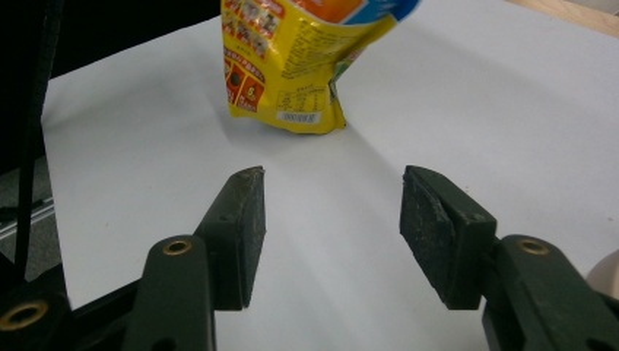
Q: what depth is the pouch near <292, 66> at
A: The distance between the lens and the pouch near <292, 66> is 21 centimeters.
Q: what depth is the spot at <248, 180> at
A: The distance between the lens and the spot at <248, 180> is 9 centimeters.
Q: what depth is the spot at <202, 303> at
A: The distance between the lens and the spot at <202, 303> is 5 centimeters.
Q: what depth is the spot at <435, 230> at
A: The distance between the lens and the spot at <435, 230> is 8 centimeters.
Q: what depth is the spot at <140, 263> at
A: The distance between the lens and the spot at <140, 263> is 21 centimeters.
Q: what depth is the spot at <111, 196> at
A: The distance between the lens and the spot at <111, 196> is 25 centimeters.
